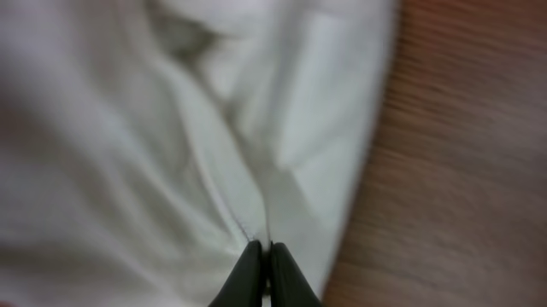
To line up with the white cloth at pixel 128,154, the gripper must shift left.
